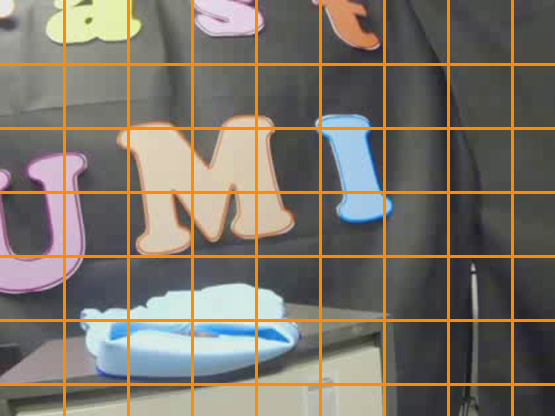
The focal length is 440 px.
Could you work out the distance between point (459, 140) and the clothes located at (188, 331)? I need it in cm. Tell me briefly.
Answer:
Straight-line distance, point (459, 140) to the clothes located at (188, 331): 106.4 cm.
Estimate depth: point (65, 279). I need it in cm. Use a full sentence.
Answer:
Relative to the camera, point (65, 279) sits at a depth of 76.7 cm.
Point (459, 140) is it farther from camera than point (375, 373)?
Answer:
yes
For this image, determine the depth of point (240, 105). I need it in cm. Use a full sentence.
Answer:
The camera depth at point (240, 105) is 95.0 cm.
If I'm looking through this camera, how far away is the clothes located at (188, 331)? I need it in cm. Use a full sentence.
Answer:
Measured from the camera, the clothes located at (188, 331) are 36.2 cm away.
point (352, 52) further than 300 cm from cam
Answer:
no
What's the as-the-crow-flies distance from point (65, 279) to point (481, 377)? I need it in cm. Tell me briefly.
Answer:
Straight-line distance, point (65, 279) to point (481, 377): 117.4 cm.
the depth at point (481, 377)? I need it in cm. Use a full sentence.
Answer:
Point (481, 377) appears at a camera distance of 112.3 cm.
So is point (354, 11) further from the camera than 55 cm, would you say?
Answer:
yes
